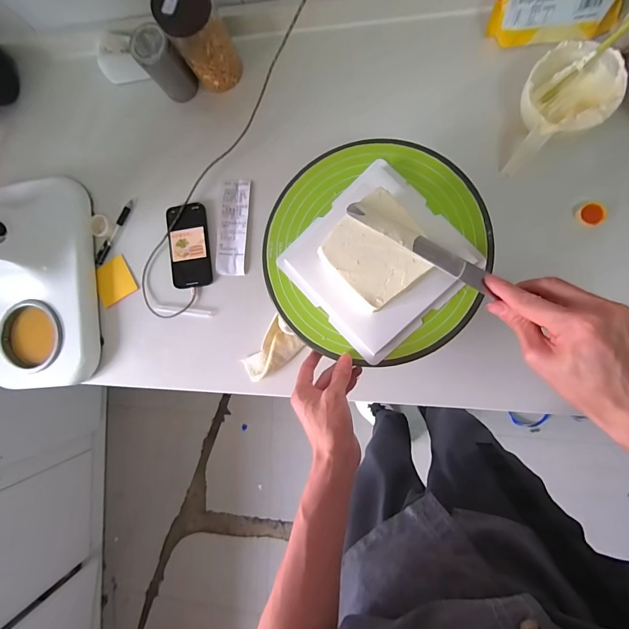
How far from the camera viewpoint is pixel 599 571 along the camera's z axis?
1.185 ft

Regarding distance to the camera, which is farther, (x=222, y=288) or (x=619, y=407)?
(x=222, y=288)

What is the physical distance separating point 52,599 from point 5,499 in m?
0.48

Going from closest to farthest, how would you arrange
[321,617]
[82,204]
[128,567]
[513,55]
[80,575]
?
[321,617] → [513,55] → [82,204] → [80,575] → [128,567]

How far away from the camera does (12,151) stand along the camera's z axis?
0.68 meters

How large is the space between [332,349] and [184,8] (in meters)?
0.53

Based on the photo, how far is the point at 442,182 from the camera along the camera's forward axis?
1.430ft

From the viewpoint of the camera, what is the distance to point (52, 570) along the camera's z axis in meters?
1.24

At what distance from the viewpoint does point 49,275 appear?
1.999 ft

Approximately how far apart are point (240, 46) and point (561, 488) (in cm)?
153.7

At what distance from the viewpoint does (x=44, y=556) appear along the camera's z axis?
1.21 m

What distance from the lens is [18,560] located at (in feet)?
3.66

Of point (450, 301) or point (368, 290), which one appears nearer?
point (368, 290)

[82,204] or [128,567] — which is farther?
[128,567]

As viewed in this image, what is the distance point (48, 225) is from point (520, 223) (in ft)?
2.66

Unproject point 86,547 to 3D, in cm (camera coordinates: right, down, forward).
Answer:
(-90.8, 92.9, 138.2)

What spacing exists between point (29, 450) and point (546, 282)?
1474 millimetres

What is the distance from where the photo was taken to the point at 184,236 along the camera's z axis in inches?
24.59

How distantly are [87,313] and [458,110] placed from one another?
76.5 centimetres

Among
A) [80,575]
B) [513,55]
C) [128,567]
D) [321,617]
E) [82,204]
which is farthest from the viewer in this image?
[128,567]

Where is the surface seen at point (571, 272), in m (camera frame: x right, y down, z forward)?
(0.405, -0.065, 0.545)

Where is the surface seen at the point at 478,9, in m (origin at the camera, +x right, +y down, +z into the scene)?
(0.262, -0.487, 0.554)

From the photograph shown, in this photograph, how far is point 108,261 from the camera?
0.66 m
